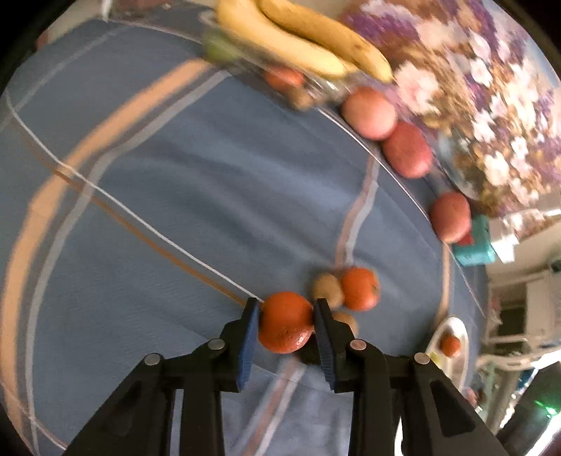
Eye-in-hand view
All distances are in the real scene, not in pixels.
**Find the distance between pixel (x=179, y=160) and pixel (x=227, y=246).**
Approximately 7.2 cm.

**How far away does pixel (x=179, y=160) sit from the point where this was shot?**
Approximately 13.3 cm.

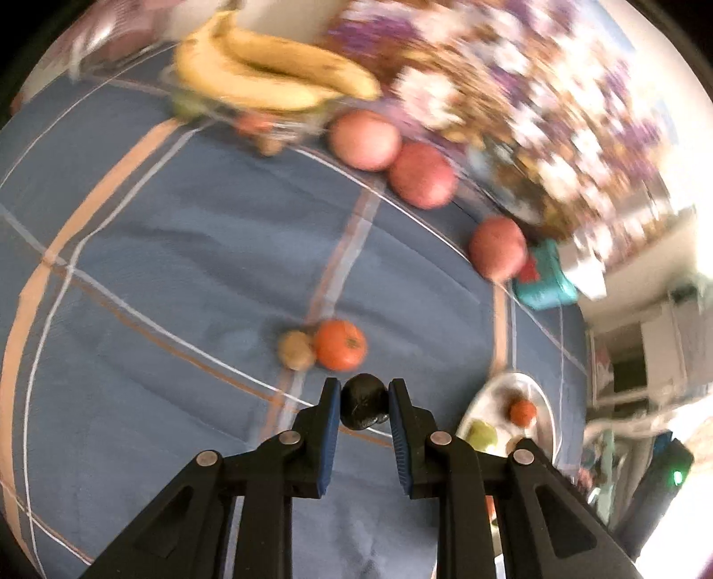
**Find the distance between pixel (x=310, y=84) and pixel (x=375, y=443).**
Approximately 32.2 cm.

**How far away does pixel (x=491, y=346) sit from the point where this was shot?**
Approximately 28.4 cm.

